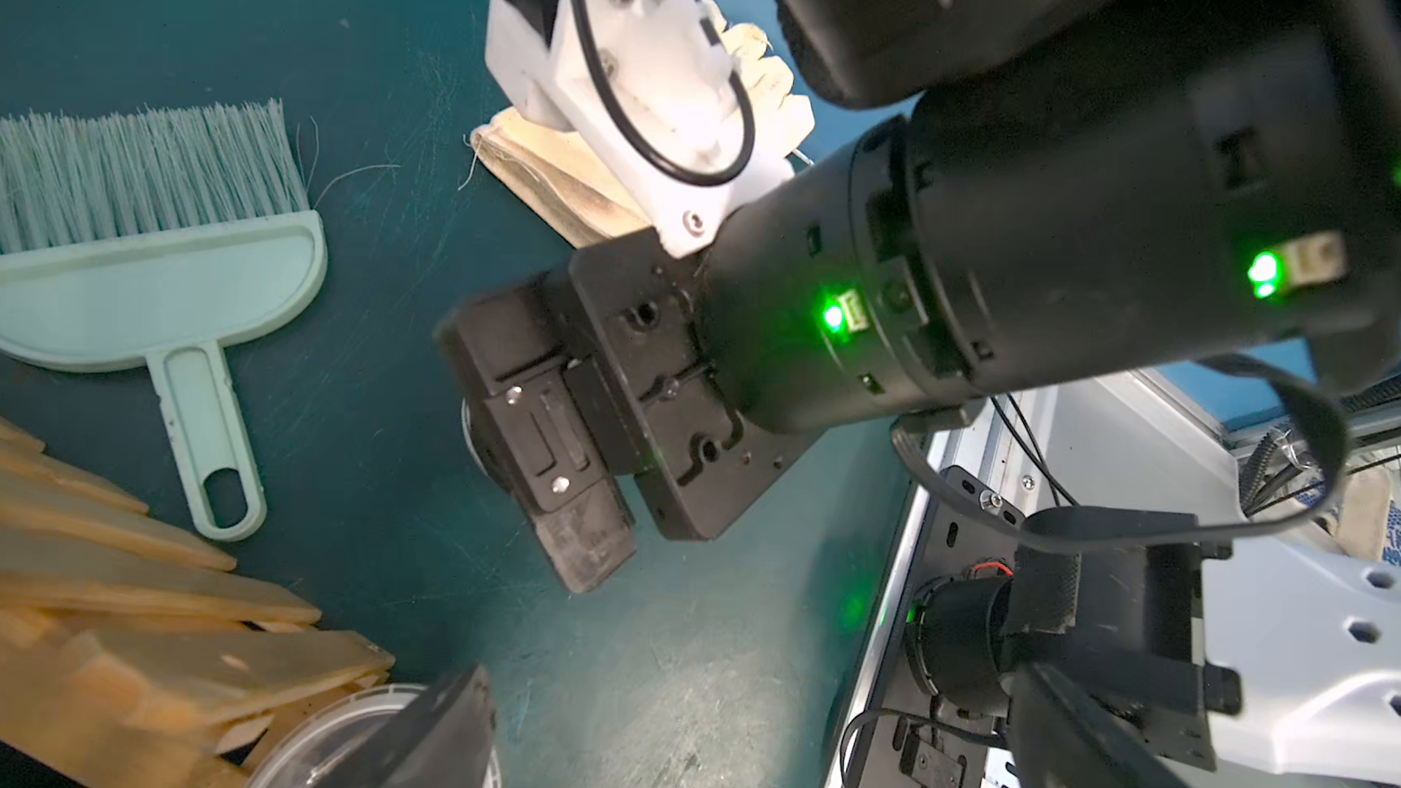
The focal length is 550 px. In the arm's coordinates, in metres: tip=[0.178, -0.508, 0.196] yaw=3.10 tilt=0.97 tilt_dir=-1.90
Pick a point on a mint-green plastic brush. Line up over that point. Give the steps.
Mint-green plastic brush: pixel (151, 227)
Where the gripper would land: (600, 659)
Error right in the image ≈ -0.209 m
Error up in the image ≈ 0.160 m
Image right, in the arm's axes = (cos(yaw), sin(yaw)) = (cos(3.10), sin(3.10)) = (-0.999, 0.042)
Image up, in the arm's axes = (-sin(yaw), cos(yaw)) = (-0.042, -0.999)
Move = error right * image right + error up * image up = -0.209 * (-0.999, 0.042) + 0.160 * (-0.042, -0.999) = (0.202, -0.169) m
Target = tip + move = (0.178, -0.508) + (0.202, -0.169) = (0.380, -0.677) m
Distance to move = sqrt(0.202^2 + (-0.169)^2) = 0.263 m
Lined up already (within 0.02 m)? 0.263 >= 0.02, so no
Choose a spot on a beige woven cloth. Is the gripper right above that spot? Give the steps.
Beige woven cloth: pixel (546, 162)
Where the gripper would land: (600, 659)
Error right in the image ≈ -0.059 m
Error up in the image ≈ 0.237 m
Image right, in the arm's axes = (cos(yaw), sin(yaw)) = (cos(3.10), sin(3.10)) = (-0.999, 0.042)
Image up, in the arm's axes = (-sin(yaw), cos(yaw)) = (-0.042, -0.999)
Move = error right * image right + error up * image up = -0.059 * (-0.999, 0.042) + 0.237 * (-0.042, -0.999) = (0.049, -0.239) m
Target = tip + move = (0.178, -0.508) + (0.049, -0.239) = (0.227, -0.747) m
Distance to move = sqrt(0.049^2 + (-0.239)^2) = 0.244 m
Lined up (within 0.02 m)? 0.244 >= 0.02, so no
